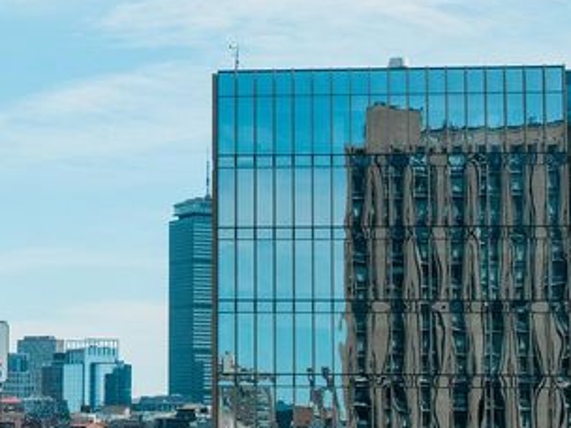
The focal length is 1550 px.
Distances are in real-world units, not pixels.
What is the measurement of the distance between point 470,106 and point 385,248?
8.09 m

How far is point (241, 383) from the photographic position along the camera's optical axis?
7500 cm

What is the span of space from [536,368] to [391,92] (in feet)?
49.2

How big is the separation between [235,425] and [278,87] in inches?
659

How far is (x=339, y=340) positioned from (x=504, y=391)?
8.14 m

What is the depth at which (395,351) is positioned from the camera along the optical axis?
7610 centimetres

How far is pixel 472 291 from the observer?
77060mm

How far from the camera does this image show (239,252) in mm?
75945

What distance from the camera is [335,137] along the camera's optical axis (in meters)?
77.3

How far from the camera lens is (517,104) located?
3075 inches

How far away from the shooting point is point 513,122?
7804cm

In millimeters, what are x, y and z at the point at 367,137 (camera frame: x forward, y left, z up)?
(77410, -3874, 3689)

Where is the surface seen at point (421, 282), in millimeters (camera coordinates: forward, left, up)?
(76824, -6467, -3352)

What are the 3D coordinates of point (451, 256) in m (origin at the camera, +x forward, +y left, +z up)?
(77.11, -7.90, -2.08)

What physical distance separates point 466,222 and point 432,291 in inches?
149

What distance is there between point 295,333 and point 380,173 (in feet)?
29.1

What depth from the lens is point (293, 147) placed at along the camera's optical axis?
253ft

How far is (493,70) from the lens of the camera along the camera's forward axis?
78.3 meters
